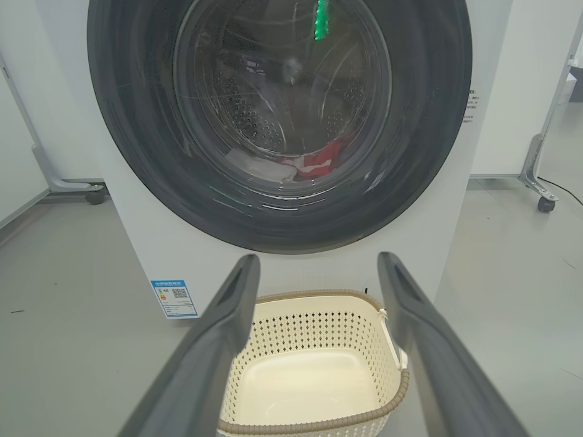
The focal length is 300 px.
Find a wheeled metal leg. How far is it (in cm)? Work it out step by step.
Location: (528, 178)
Edge pixels: (529, 149), (544, 212)
Size in the image = √((544 - 529)² + (212 - 149)²) = 65 px
True size ≈ 23.6 cm
Distance from the camera = focal length × true size / size in the image = 300 × 23.6 / 65 = 108.9 cm
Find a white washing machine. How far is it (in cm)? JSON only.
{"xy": [281, 163], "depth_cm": 52.1}
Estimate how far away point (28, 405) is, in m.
0.498
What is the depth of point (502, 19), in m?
0.350
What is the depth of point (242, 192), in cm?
46.4
